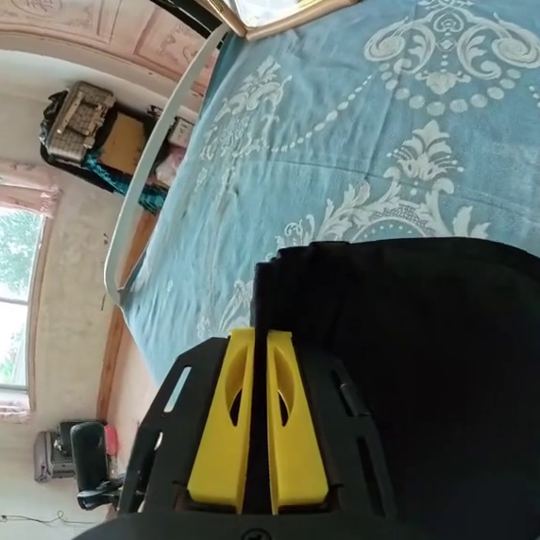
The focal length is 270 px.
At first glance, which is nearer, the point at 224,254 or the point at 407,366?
the point at 407,366

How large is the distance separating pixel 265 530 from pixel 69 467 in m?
3.987

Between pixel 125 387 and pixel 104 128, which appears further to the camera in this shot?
pixel 125 387

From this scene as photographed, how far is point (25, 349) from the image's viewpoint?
2278 millimetres

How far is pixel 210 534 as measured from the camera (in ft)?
0.110

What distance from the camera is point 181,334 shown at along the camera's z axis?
46.6cm

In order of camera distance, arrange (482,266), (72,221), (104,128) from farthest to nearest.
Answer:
1. (72,221)
2. (104,128)
3. (482,266)

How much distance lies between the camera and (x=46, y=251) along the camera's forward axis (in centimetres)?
222.7

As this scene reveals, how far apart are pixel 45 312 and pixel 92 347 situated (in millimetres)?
743

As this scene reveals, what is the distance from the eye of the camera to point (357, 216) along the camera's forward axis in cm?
27.5

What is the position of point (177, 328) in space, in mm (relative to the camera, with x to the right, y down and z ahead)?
(-182, 107, 488)

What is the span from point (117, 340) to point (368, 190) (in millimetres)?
3450

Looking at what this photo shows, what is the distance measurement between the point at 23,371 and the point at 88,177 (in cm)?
257.3

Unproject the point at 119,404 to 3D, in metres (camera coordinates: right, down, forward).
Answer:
(-1.933, 1.601, 2.717)

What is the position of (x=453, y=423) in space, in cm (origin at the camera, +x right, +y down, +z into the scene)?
(13.2, 9.7, 13.8)

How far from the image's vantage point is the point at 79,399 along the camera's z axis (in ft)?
9.016

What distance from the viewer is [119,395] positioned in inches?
108.61

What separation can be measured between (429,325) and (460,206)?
11.2 cm

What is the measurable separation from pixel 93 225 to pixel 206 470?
3.074 m

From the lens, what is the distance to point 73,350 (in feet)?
8.588

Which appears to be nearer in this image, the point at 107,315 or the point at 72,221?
the point at 72,221

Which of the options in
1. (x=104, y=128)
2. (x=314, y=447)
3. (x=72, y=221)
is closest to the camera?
(x=314, y=447)

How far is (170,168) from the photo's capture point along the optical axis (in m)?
1.939
